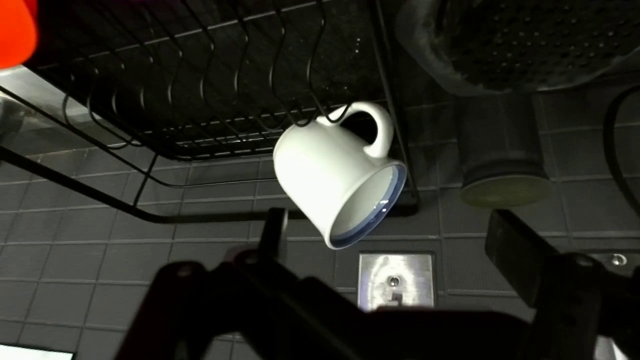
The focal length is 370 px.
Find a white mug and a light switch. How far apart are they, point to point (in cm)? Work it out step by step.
White mug: at (322, 167), depth ≈ 29.0 cm
Light switch: at (397, 272), depth ≈ 32.4 cm
Gap across the image ≈ 11.3 cm
Depth gap = 32.4 - 29.0 = 3.4 cm
Straight-line distance = √(gap across the image² + depth gap²) = √(11.3² + 3.4²) = 11.8 cm
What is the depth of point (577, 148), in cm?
31.6
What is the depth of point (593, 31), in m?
0.13
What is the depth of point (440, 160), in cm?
35.5
